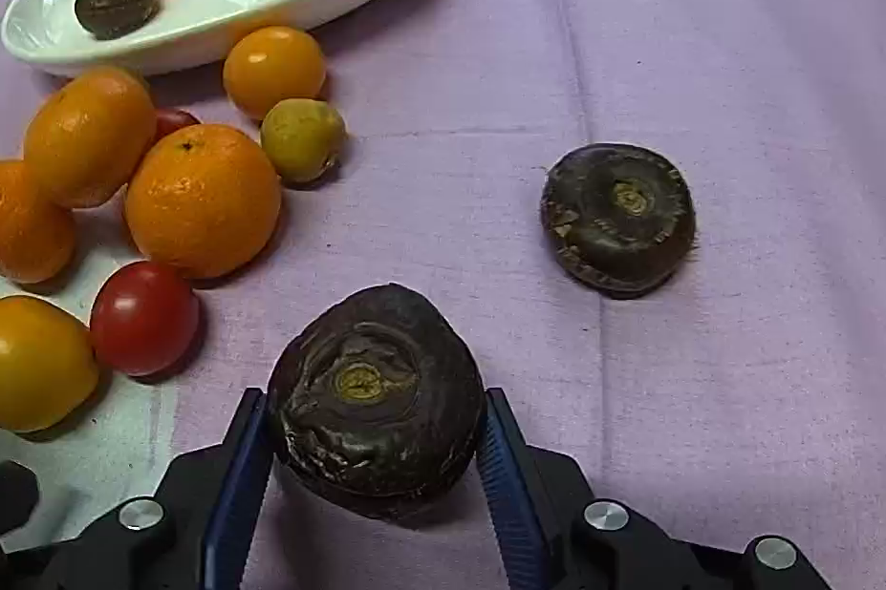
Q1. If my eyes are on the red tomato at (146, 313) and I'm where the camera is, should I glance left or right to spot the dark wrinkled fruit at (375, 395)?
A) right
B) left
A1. A

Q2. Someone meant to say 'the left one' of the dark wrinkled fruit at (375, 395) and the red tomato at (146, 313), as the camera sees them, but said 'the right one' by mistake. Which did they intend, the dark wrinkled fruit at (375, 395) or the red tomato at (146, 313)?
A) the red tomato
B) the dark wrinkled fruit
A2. A

